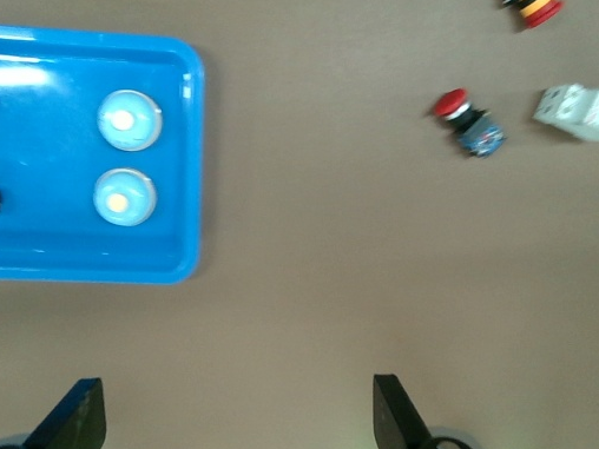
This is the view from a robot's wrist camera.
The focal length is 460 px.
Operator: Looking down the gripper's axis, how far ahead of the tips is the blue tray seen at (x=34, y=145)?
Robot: 35.5 centimeters
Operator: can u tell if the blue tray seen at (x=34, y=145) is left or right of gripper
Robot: left
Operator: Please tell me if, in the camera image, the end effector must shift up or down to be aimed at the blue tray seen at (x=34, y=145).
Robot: up
